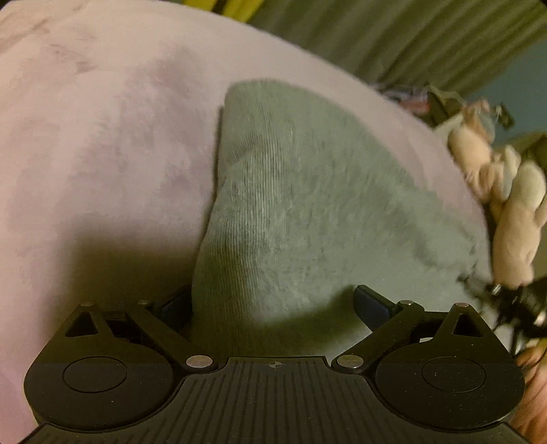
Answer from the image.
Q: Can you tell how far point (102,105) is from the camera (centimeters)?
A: 14 cm
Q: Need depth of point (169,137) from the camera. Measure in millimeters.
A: 164 mm
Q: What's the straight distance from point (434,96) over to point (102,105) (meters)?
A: 1.53 m
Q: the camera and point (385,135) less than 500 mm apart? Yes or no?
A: Yes
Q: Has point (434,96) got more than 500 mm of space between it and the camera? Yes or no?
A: Yes
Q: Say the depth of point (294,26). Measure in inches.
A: 34 in
